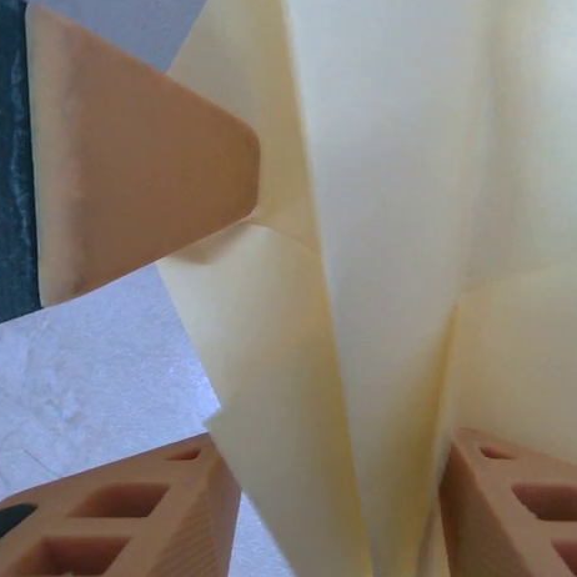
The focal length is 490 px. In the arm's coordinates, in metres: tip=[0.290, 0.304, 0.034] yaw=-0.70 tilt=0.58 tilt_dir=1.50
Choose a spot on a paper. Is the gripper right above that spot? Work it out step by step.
Paper: pixel (503, 157)
Spot straight below the gripper: (374, 420)
Error right in the picture: about 0.028 m
Error up in the picture: about 0.058 m
Picture right, in the arm's axes = (cos(yaw), sin(yaw)) = (cos(-0.70), sin(-0.70)) = (0.765, -0.644)
Picture up, in the arm's axes = (-sin(yaw), cos(yaw)) = (0.644, 0.765)
Move = error right * picture right + error up * picture up = 0.028 * (0.765, -0.644) + 0.058 * (0.644, 0.765) = (0.059, 0.026) m
Target = tip + move = (0.290, 0.304) + (0.059, 0.026) = (0.349, 0.330) m
Length of the move = sqrt(0.059^2 + 0.026^2) = 0.064 m
Lined up (within 0.02 m)? 0.064 >= 0.02, so no
